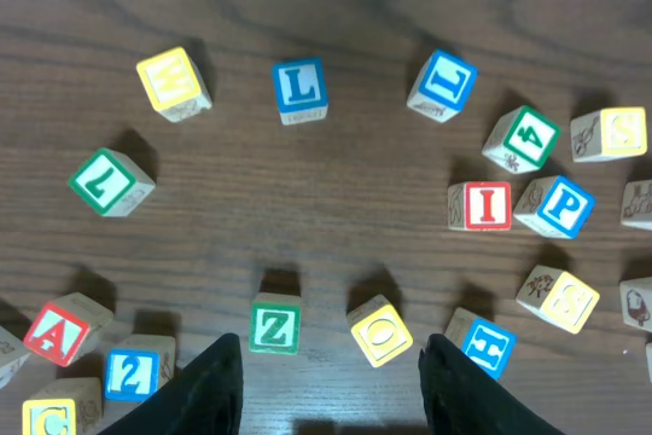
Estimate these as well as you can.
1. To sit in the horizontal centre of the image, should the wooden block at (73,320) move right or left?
Right
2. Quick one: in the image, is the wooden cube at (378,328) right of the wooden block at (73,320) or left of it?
Right
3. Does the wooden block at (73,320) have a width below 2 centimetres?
No
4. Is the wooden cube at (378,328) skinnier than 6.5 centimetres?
Yes
